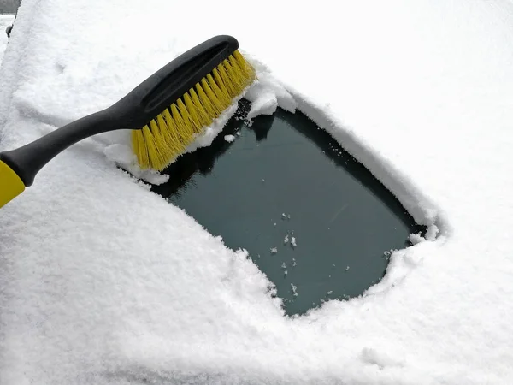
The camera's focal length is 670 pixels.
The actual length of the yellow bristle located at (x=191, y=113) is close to 20.5 centimeters.
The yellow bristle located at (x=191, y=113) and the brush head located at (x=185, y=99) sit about 2.0 centimeters from each other.
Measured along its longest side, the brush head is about 20.5 centimeters.
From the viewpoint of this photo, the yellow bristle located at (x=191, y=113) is 92.5 centimeters away.
